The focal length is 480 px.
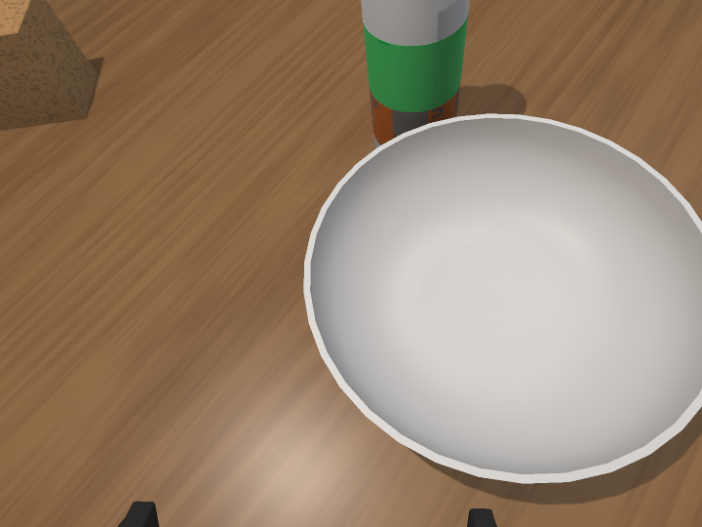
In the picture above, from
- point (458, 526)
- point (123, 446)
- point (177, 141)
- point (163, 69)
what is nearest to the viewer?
point (458, 526)

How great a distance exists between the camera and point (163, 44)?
0.388 meters

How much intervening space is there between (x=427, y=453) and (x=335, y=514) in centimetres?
6.4

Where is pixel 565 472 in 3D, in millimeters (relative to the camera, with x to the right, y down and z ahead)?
(76, 74, 171)

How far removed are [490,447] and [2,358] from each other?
10.33 inches

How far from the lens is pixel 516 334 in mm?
240

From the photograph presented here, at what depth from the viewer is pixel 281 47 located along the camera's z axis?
371mm

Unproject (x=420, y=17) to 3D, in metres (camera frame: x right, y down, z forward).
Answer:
(0.030, -0.105, 0.208)

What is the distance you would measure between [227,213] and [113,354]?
10.3 cm

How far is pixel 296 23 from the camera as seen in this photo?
38.2cm

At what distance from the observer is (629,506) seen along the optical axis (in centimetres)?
20.4

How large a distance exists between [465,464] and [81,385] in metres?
0.202

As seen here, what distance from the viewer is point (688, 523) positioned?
19.9 centimetres

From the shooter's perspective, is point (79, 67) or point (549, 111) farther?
point (79, 67)

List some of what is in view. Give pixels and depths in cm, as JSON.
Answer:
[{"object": "bottle", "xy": [413, 61], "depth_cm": 22.8}, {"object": "bowl", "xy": [511, 298], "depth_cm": 25.0}, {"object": "box", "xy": [40, 67], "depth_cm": 31.7}]

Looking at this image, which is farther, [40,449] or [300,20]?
[300,20]

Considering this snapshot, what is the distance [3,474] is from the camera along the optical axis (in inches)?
9.42

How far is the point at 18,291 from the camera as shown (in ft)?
0.953
